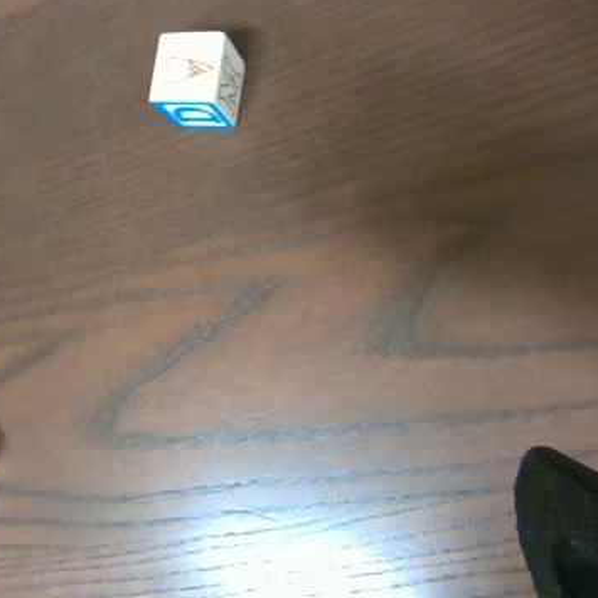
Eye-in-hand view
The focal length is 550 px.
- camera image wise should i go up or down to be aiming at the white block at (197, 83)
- Shift up.
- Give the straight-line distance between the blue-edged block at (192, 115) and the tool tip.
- Something like 18.2 cm.
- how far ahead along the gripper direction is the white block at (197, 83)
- Roughly 16.6 cm.
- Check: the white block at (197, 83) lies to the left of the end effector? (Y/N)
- Y.
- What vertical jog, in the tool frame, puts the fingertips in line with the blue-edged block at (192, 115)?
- It's 4.3 cm up in the gripper's frame.
